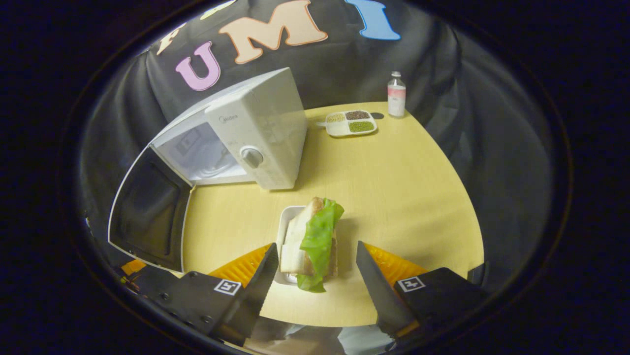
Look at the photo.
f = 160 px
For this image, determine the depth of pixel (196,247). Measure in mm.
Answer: 296 mm
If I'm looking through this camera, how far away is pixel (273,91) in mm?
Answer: 249 mm
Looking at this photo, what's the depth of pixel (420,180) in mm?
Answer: 286 mm
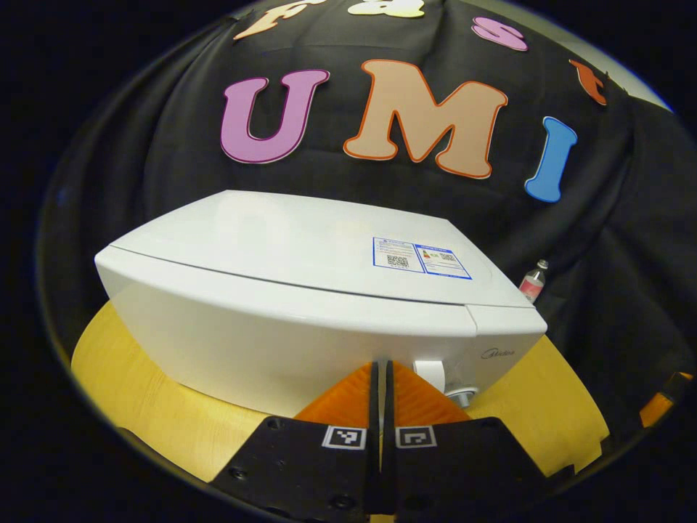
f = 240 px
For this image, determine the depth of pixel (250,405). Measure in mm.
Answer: 198 mm
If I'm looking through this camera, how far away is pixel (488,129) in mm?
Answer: 377 mm
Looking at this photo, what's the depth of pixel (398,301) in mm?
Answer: 134 mm
